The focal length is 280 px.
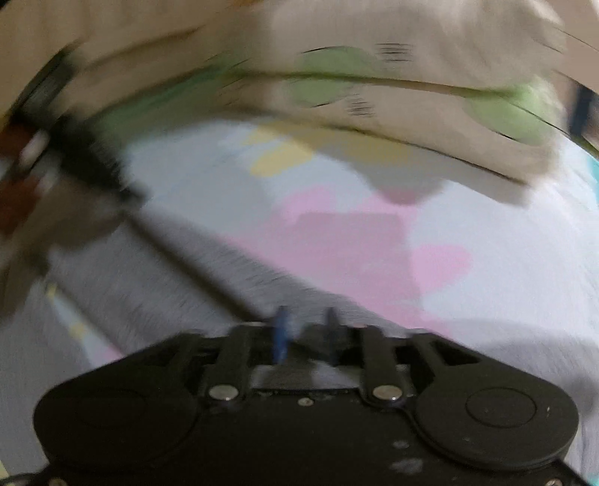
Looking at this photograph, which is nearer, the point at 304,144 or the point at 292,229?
the point at 292,229

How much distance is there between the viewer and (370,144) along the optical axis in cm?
33.9

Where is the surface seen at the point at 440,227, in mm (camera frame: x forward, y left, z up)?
(226, -116, 17)

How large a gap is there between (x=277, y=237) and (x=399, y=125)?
189mm

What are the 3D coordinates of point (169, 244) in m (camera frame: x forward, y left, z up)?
(0.230, 0.122, 0.003)

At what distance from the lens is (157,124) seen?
0.513 m

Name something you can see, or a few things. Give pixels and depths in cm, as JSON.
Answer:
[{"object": "grey pants", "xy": [179, 299], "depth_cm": 19.0}]

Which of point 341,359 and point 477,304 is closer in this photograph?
point 341,359

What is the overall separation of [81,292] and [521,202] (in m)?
0.461

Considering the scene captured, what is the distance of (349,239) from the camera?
0.223 meters

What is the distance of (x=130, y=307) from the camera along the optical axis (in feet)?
0.610

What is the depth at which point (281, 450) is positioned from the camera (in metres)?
0.041

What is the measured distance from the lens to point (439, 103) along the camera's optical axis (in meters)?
0.232

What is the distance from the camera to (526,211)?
0.234 meters

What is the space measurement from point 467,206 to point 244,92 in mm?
413

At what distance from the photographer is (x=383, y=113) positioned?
0.942 ft

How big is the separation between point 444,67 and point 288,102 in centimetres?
24.0

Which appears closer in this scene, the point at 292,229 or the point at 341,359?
the point at 341,359
